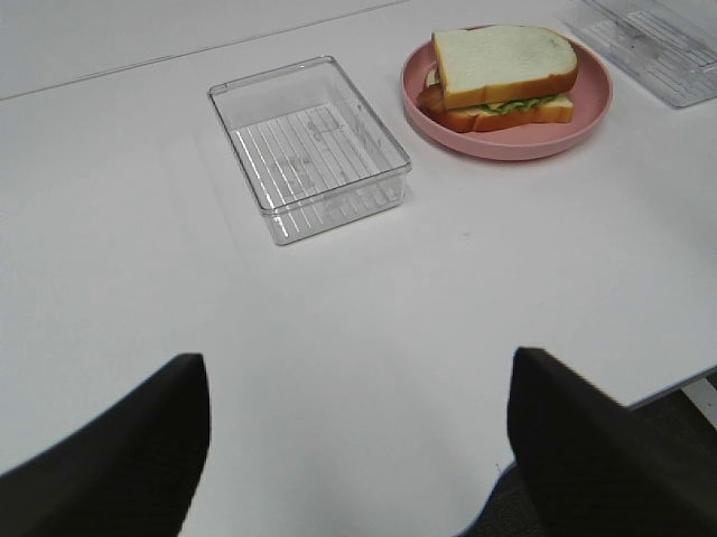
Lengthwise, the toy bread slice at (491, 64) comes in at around 132 millimeters.
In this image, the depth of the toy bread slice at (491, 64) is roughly 538 millimeters.
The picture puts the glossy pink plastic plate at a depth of 540 millimeters.
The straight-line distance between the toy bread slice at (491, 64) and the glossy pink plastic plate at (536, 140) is 86 millimeters.
